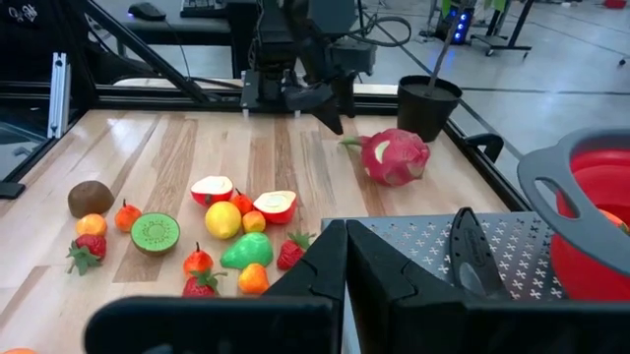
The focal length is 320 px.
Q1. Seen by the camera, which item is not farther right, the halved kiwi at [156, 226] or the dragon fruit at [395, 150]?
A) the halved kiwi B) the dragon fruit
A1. A) the halved kiwi

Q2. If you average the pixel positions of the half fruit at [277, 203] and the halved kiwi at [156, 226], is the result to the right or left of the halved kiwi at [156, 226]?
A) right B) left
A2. A) right

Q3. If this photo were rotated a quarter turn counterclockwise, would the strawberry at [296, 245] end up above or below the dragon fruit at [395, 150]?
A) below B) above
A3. A) below

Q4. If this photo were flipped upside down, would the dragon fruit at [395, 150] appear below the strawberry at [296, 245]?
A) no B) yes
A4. B) yes

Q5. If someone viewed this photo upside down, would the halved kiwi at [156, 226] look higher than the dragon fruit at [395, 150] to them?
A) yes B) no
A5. A) yes

